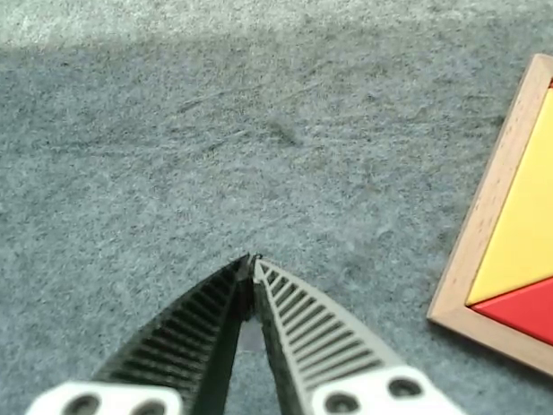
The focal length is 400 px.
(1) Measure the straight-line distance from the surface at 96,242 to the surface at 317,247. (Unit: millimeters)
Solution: 100 mm
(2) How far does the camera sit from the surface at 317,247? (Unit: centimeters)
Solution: 16.9 cm
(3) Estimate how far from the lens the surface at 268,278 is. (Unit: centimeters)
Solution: 12.0 cm
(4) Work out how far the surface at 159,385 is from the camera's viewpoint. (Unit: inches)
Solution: 3.1 in
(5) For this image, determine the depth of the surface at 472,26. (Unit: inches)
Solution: 7.4 in
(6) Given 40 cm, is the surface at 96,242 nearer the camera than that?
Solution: yes
